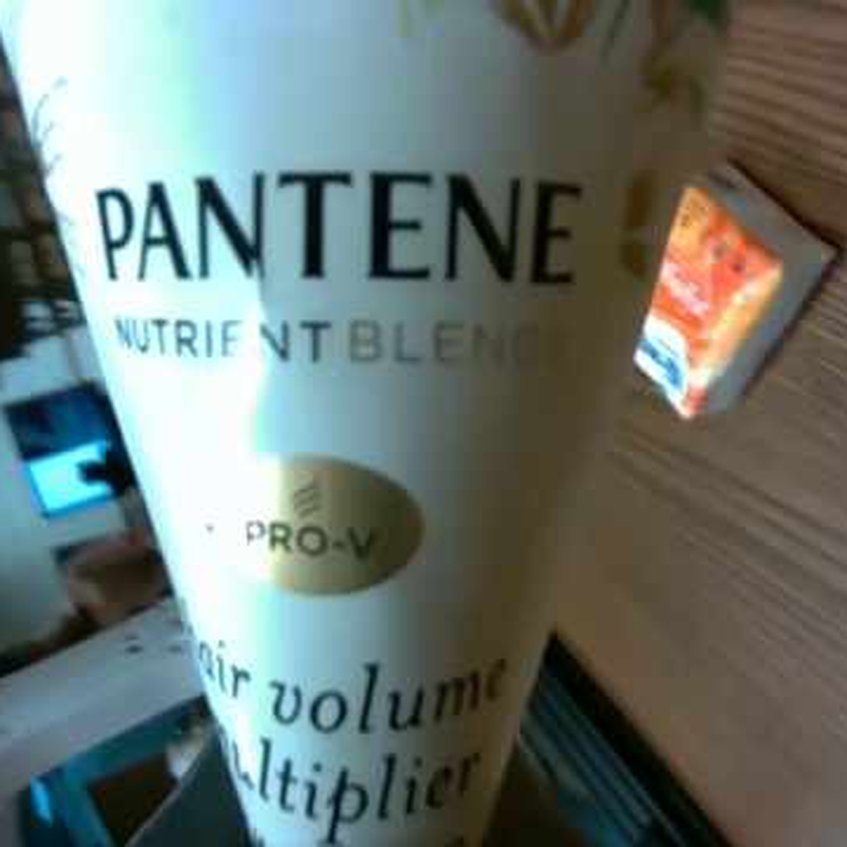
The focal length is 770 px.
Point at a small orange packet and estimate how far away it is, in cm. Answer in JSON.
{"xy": [742, 259], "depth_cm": 23.4}
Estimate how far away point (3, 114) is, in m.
0.44
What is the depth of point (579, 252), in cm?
5.3
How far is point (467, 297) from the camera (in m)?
0.05
